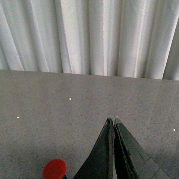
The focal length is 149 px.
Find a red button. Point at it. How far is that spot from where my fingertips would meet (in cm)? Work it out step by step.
Where the fingertips would meet: pixel (112, 123), depth ~ 10.2 cm
Red button: pixel (54, 169), depth ~ 22.8 cm
Ahead = object depth - fingertip depth = 22.8 - 10.2 = 12.6 cm
Right of the fingertips ~ -7.8 cm
Down from the fingertips ~ 9.8 cm
Straight-line distance = sqrt(ahead**2 + right**2 + down**2) = sqrt(12.6**2 + (-7.8)**2 + 9.8**2) = 17.8 cm
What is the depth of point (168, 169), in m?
0.319
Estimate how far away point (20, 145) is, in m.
0.369
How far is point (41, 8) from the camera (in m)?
0.557
